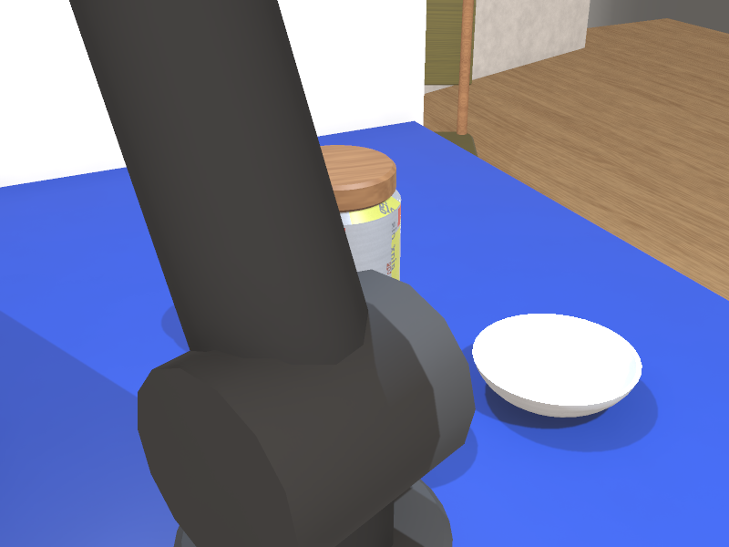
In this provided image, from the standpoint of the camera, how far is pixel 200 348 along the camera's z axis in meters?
0.322

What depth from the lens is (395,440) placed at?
1.060 ft

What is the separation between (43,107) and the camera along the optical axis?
0.820 m

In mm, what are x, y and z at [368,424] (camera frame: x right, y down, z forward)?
(2, 55, 313)

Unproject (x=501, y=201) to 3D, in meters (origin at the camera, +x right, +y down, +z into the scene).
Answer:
(0.128, -0.067, 0.798)

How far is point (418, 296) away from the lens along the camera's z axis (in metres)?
0.356

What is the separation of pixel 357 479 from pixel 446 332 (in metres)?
0.074

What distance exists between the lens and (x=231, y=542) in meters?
0.327

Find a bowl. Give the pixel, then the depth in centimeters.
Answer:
(556, 364), 55.1 centimeters

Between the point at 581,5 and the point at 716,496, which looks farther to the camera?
the point at 581,5

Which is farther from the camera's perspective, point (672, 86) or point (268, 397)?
point (672, 86)

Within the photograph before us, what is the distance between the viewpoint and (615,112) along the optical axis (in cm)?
401.1

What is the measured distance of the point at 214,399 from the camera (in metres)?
0.296

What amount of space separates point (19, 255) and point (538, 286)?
16.48 inches

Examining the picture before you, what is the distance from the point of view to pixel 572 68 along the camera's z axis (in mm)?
4717

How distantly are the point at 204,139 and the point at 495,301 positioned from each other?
0.377 meters

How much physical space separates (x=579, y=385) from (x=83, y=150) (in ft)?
1.835

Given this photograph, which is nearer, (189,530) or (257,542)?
(257,542)
